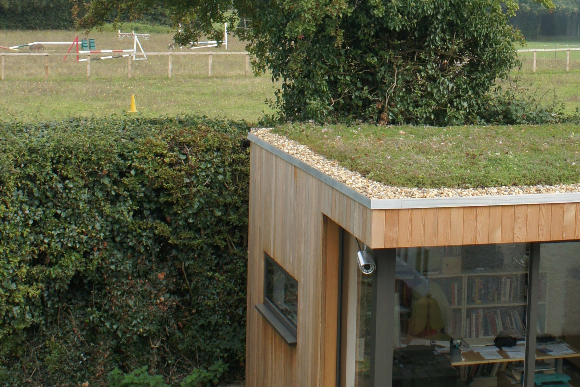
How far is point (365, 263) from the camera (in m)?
6.059
